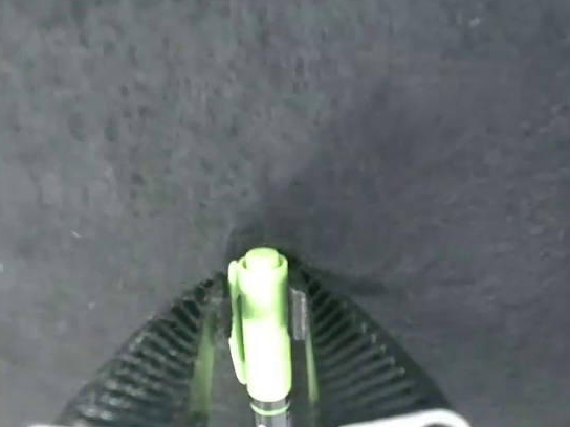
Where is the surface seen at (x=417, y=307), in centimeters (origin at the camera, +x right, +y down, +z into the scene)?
(3.3, 2.3, 11.6)

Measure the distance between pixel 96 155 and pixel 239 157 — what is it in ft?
0.104

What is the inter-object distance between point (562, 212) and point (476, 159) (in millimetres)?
23

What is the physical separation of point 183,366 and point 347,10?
2.95 inches

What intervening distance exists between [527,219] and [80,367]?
0.412 feet

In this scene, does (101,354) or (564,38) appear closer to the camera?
(564,38)

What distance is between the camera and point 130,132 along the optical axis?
0.101 m

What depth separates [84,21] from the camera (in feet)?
0.299

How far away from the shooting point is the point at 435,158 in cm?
9.7

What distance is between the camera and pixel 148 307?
0.408ft

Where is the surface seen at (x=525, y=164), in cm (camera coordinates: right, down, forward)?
(4.8, -1.0, 9.6)

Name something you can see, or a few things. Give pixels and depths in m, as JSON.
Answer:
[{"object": "green-capped pen", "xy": [262, 337], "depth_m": 0.121}]

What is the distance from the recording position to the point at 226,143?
100 mm

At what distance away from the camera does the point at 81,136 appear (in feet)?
0.337

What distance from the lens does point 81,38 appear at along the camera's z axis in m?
0.093

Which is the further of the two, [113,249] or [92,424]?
[113,249]

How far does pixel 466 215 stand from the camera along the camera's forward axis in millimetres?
103

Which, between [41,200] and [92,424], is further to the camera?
[41,200]
